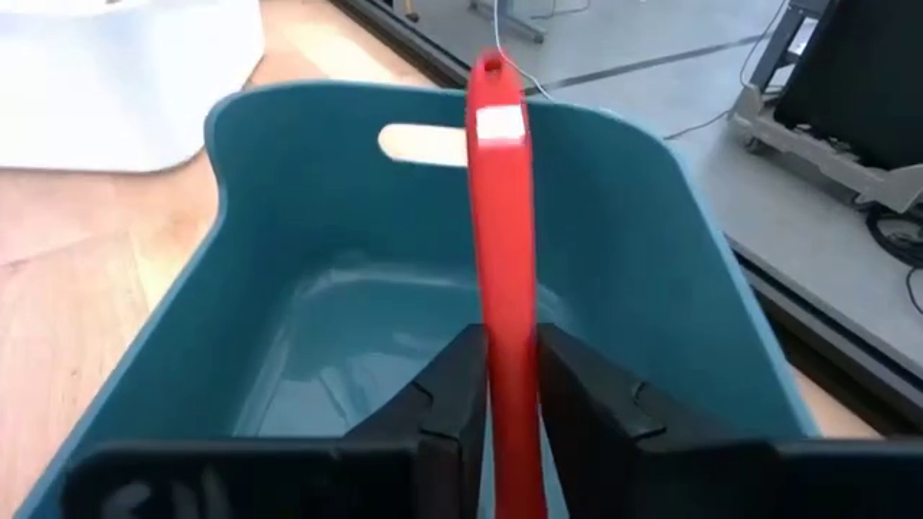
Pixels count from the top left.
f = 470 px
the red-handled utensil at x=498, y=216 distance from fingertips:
3 cm
